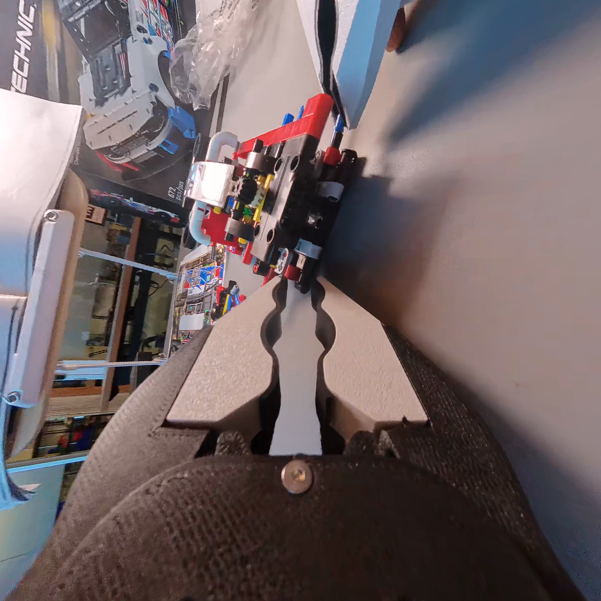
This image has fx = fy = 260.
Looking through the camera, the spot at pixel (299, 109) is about 215 mm away.
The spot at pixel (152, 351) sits 3266 mm from the camera.
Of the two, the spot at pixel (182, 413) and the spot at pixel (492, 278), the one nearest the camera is the spot at pixel (182, 413).
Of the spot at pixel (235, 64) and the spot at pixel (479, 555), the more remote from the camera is the spot at pixel (235, 64).
